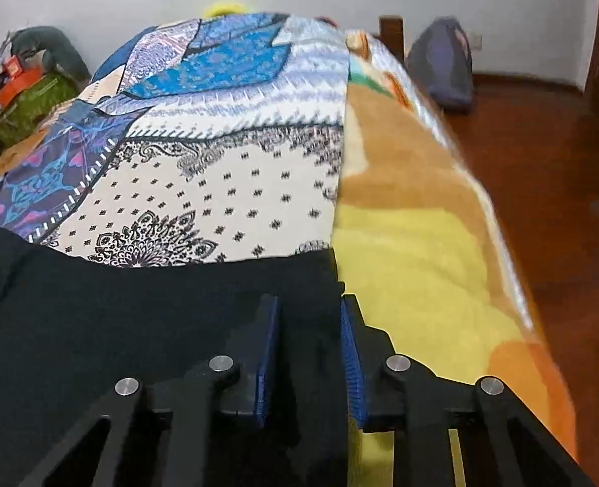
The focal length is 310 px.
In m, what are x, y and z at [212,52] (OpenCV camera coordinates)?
(-0.150, -0.322, 0.441)

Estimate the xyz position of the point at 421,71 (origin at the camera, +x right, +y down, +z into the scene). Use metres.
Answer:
(0.535, -0.746, 1.129)

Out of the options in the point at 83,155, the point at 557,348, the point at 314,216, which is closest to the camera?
the point at 314,216

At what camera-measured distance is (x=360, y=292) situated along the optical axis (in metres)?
0.149

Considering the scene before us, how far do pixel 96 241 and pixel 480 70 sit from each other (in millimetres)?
1849

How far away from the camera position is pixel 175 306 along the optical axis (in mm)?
131

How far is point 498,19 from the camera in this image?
1031mm

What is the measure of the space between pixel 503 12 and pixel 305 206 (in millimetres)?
1748

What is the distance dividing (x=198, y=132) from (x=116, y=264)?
0.510ft

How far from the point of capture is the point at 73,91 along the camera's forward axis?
1301 mm

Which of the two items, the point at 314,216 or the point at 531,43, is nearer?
the point at 314,216

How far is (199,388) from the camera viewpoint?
6.6 cm

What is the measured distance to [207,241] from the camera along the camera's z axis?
185 mm

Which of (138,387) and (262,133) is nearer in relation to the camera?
(138,387)

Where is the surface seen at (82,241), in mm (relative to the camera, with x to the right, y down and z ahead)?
(-170, 0, 199)

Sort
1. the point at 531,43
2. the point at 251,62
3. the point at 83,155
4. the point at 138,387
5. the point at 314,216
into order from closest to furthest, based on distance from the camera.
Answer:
the point at 138,387 → the point at 314,216 → the point at 83,155 → the point at 251,62 → the point at 531,43

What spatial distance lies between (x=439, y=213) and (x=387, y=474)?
6.18 inches

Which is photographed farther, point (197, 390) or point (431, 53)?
point (431, 53)

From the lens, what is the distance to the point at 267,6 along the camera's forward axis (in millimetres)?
1124

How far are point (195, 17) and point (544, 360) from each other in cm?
167.1

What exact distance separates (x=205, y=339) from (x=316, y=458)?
6.4 cm

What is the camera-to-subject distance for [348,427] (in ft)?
0.325

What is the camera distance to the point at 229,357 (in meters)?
0.079
